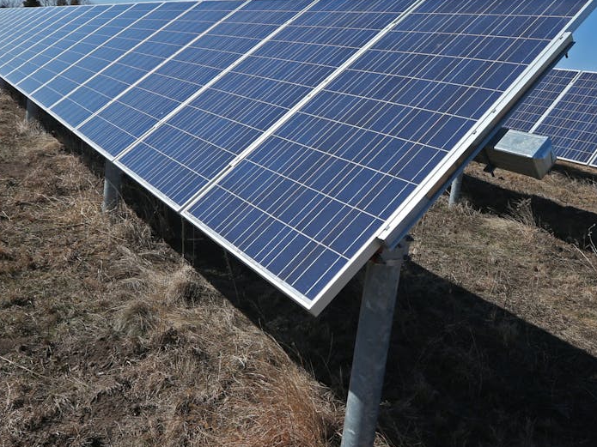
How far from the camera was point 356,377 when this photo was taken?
3874 mm

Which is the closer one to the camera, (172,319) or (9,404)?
(9,404)

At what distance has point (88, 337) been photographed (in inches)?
261

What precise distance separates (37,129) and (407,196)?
46.1 feet

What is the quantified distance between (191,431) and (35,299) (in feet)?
9.93

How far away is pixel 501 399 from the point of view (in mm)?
6022

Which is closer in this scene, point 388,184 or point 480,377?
point 388,184

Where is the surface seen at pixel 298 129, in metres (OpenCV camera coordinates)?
(0.02, -0.89, 5.23)

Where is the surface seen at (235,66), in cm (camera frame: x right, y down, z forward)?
(-83, -221, 785)

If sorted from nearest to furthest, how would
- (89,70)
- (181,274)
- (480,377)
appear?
(480,377)
(181,274)
(89,70)

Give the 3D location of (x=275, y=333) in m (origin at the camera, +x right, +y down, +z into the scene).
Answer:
(-0.21, 1.27, 6.98)

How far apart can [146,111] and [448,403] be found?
5496 mm

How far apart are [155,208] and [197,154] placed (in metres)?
4.31

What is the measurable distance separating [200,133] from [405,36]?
2.52 meters

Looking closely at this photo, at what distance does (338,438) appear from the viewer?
5258 millimetres

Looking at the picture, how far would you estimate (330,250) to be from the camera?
3.54m

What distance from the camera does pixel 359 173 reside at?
160 inches

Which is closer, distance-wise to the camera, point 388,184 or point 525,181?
point 388,184

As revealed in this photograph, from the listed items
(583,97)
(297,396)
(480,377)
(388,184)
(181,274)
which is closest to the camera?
(388,184)

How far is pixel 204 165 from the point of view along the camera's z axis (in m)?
5.67

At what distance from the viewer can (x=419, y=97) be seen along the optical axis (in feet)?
15.0

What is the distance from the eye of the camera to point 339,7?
26.2 feet

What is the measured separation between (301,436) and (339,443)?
0.56m
